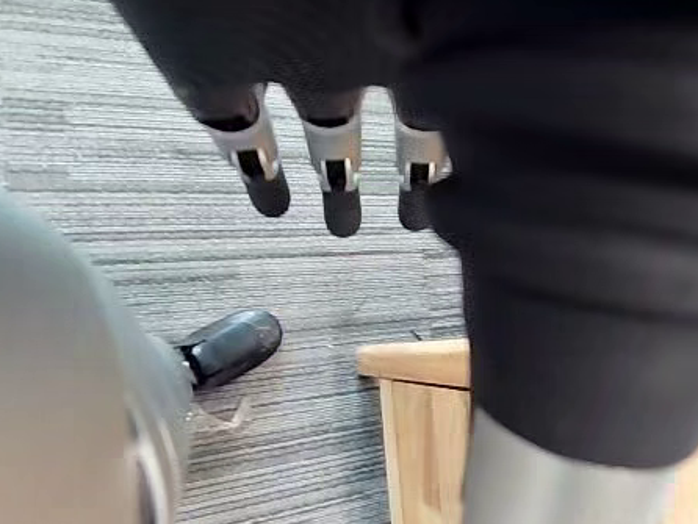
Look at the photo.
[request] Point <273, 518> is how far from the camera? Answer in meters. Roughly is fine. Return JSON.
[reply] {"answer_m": 0.55}
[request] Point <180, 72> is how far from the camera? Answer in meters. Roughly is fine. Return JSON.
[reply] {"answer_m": 0.10}
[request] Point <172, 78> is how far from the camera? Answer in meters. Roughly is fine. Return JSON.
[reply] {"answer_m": 0.11}
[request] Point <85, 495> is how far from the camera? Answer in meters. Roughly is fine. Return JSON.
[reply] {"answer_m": 0.14}
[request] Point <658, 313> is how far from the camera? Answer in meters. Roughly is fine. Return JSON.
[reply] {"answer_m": 0.05}
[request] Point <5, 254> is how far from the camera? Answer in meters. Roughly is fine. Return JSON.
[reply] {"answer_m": 0.13}
